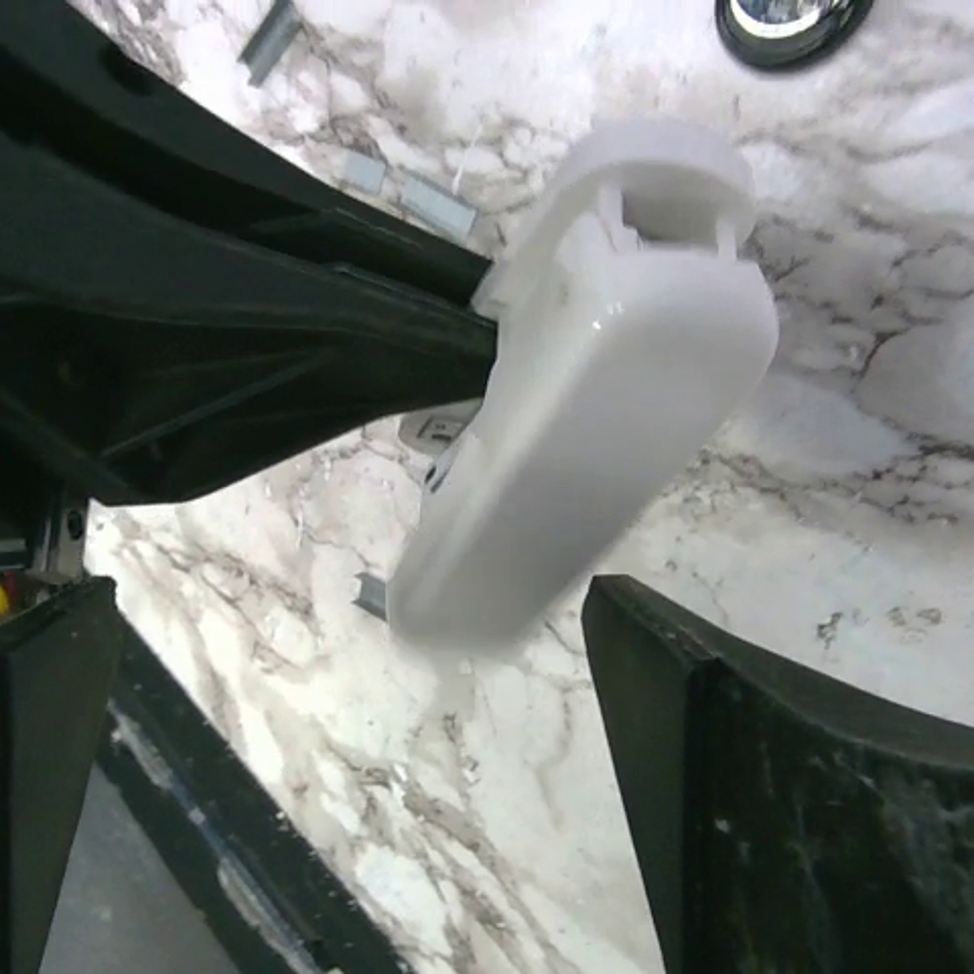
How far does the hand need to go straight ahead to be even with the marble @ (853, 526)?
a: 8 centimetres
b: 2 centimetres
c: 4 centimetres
c
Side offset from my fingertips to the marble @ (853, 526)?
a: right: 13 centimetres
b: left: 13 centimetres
a
